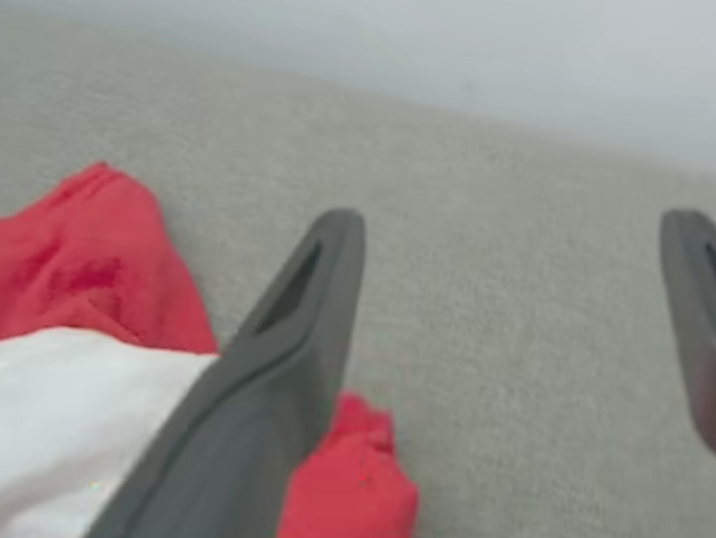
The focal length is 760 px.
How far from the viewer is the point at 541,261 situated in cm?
36.8

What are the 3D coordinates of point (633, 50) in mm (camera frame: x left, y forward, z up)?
(-223, 574, 179)

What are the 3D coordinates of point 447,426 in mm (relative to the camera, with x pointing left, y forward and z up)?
(-36, 304, -62)

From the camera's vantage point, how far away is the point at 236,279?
349 millimetres

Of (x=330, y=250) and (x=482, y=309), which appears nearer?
(x=330, y=250)

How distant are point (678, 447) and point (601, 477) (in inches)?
1.51

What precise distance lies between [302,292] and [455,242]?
0.282 m

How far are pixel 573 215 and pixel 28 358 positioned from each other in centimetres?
26.1

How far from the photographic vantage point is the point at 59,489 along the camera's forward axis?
0.810ft

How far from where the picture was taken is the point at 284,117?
0.445 m

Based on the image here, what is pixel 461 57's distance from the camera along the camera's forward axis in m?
0.633

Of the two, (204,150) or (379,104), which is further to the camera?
(379,104)

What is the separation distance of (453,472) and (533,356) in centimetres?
6.6

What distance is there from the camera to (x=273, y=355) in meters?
0.086

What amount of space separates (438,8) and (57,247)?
0.399 m

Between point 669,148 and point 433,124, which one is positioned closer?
point 433,124

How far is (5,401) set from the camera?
254 millimetres

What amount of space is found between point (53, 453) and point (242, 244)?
14.1 centimetres

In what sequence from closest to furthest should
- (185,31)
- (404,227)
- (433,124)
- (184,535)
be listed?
(184,535) < (404,227) < (433,124) < (185,31)

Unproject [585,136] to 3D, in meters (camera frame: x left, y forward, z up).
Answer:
(-0.203, 0.646, 0.119)

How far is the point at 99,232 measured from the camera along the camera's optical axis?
1.095 ft

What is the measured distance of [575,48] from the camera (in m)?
0.590

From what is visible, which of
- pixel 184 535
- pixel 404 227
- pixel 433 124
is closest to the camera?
pixel 184 535
